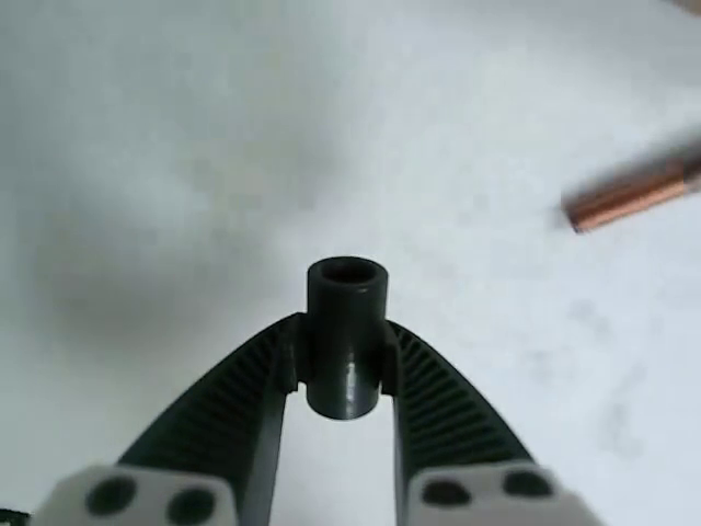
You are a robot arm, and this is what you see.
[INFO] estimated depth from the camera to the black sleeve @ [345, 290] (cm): 11.2
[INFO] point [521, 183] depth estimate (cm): 14.2
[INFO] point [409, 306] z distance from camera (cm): 16.4
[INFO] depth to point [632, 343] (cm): 17.0
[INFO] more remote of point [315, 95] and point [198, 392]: point [315, 95]
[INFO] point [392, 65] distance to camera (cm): 12.7
